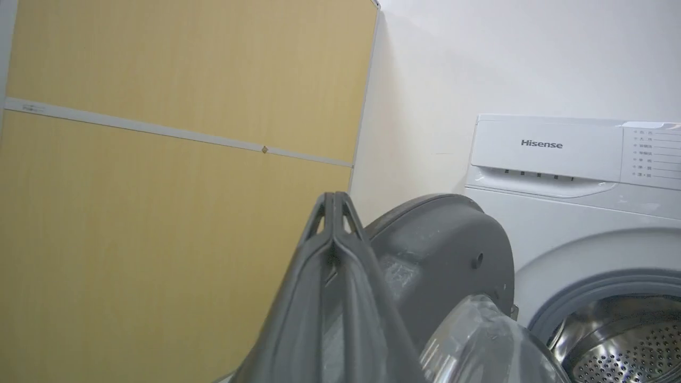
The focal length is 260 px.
[request] In this picture, how far from the camera is point (545, 266)? In centimeters, please.
[reply] The camera is 39.9 cm from point (545, 266).
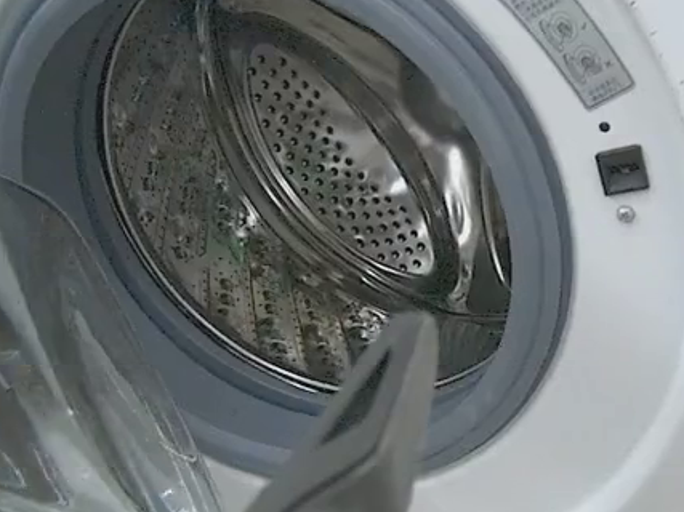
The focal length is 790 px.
[request] In this picture, how far from the camera is point (231, 412)? In centimeters, please.
[reply] The camera is 54.0 cm from point (231, 412).
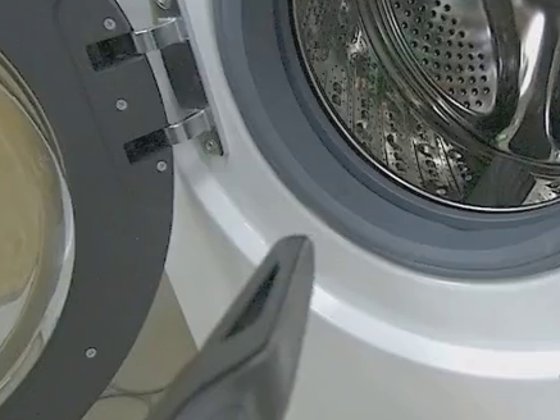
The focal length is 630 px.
[request] In this picture, how far from the camera is point (244, 103)? In centimeters, please.
[reply] The camera is 50.9 cm from point (244, 103).
